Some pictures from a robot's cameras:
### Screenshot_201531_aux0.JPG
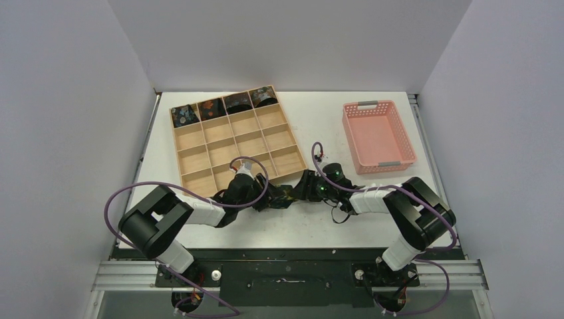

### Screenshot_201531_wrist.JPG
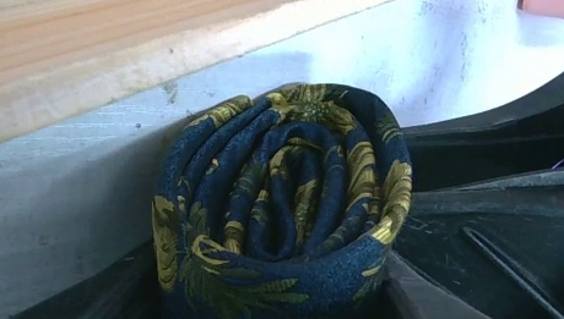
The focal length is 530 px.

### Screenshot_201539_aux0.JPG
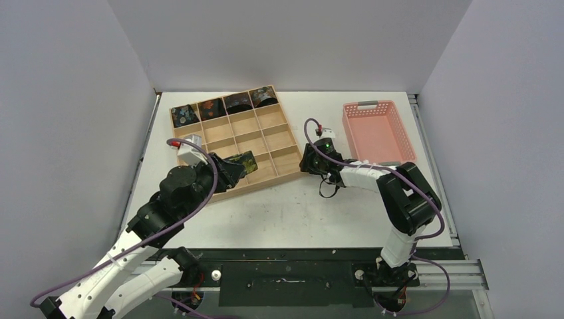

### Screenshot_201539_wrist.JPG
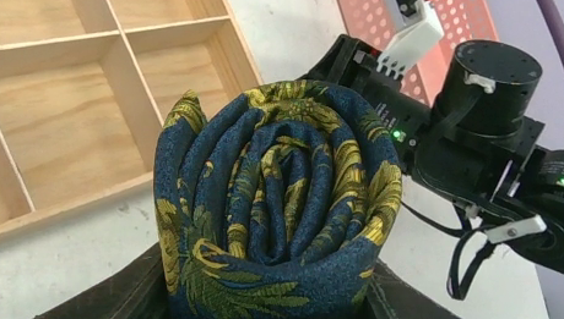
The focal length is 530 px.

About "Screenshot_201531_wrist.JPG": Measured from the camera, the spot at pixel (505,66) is 384 mm away.
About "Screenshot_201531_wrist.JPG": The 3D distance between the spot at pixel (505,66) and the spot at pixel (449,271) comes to 262 mm.
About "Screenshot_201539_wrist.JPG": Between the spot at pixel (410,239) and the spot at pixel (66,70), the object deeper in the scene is the spot at pixel (410,239).
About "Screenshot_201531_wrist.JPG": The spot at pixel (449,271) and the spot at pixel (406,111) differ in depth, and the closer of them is the spot at pixel (449,271).
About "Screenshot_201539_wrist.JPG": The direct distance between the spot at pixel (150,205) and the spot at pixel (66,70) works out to 123 mm.
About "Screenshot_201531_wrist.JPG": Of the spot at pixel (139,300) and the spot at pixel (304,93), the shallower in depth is the spot at pixel (139,300).
